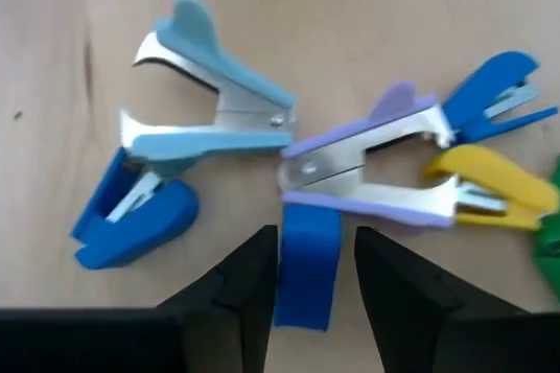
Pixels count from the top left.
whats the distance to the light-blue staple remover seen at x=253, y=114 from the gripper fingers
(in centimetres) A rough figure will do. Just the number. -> 5
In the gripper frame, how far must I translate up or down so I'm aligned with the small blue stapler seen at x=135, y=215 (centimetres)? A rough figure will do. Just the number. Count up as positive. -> 1
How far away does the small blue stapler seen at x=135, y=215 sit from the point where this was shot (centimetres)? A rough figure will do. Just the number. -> 11
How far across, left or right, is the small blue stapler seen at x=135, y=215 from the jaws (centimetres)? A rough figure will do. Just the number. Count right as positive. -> -6
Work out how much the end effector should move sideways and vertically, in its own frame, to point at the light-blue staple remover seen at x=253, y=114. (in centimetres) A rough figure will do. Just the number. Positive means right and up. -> -2, 4
